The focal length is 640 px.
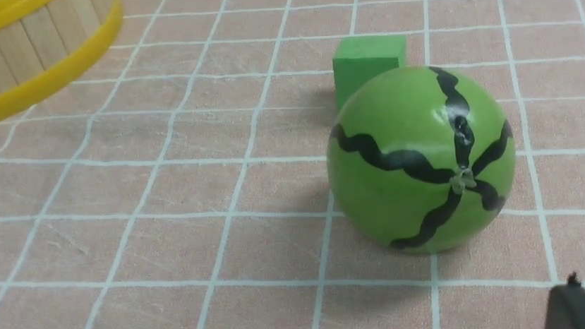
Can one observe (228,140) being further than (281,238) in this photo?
Yes

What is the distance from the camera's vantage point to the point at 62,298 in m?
0.296

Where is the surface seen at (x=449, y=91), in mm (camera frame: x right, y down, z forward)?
(59, -28, 239)

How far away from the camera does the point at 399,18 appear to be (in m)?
0.429

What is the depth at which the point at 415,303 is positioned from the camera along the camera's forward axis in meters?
0.261

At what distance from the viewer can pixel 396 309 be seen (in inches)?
10.28

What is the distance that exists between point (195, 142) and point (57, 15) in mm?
127

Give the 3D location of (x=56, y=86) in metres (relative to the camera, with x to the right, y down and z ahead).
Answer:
(-0.150, -0.049, 0.420)

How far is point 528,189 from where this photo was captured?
0.298m

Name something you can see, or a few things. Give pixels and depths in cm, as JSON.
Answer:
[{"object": "toy watermelon", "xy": [420, 159], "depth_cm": 23.0}]

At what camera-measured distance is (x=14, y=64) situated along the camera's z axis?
39.8 centimetres

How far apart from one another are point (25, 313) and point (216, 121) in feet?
0.473

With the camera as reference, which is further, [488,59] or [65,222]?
[488,59]

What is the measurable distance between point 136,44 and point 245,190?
0.179 m

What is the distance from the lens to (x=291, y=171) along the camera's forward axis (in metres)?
0.333

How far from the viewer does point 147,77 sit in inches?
16.55

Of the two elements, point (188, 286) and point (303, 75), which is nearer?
point (188, 286)

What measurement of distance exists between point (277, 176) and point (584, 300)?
9.48 inches
